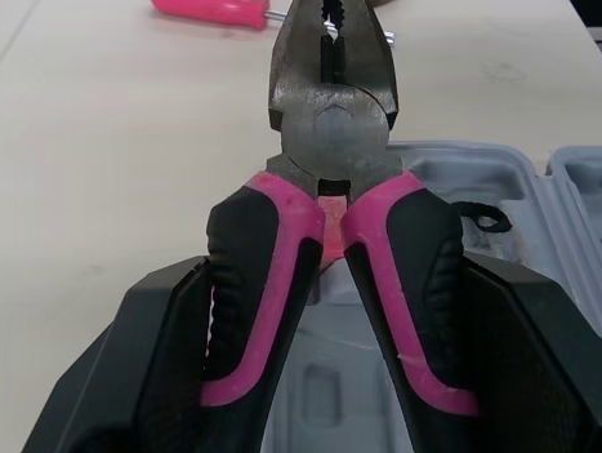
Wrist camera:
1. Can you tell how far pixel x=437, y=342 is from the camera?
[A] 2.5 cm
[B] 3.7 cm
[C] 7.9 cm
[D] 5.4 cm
[C]
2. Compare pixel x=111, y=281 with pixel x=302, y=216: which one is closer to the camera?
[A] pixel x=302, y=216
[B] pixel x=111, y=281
[A]
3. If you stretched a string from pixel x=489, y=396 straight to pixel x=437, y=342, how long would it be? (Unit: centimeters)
1.1 cm
